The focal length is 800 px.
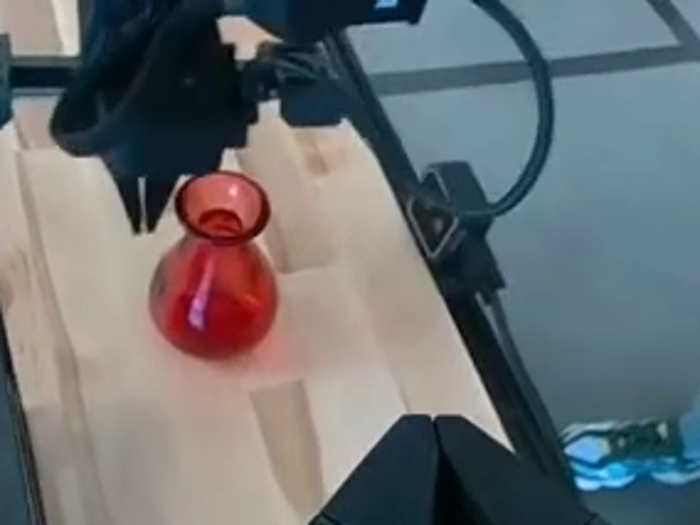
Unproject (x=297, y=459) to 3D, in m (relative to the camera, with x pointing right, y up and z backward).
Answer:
(-0.028, -0.103, -0.414)

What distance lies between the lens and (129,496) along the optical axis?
38.6 centimetres

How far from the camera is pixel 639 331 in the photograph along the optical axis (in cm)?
162.0

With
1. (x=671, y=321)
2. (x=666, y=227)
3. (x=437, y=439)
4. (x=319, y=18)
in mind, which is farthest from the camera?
(x=666, y=227)

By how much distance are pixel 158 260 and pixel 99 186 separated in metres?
0.064

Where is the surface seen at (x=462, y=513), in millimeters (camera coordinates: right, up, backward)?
(12, -26, -81)

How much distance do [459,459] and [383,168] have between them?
468 mm

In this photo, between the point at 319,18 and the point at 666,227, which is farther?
the point at 666,227

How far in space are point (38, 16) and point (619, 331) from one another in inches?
52.44

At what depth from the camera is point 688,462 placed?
4.576ft

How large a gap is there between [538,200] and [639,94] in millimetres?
529

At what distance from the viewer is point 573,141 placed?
1.913 meters

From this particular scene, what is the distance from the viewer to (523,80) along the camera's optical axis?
2010 millimetres

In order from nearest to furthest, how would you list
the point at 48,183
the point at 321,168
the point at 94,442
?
the point at 94,442, the point at 48,183, the point at 321,168

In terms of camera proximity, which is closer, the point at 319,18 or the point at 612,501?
the point at 319,18

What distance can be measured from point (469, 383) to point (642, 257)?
1.403 meters

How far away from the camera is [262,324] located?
0.433 metres

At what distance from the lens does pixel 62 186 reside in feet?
1.597

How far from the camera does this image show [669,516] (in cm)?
139.0

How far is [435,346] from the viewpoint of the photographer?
1.548 ft

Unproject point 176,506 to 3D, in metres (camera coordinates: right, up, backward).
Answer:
(-0.085, -0.120, -0.388)

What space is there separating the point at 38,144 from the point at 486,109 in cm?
153.8

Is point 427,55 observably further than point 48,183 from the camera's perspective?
Yes
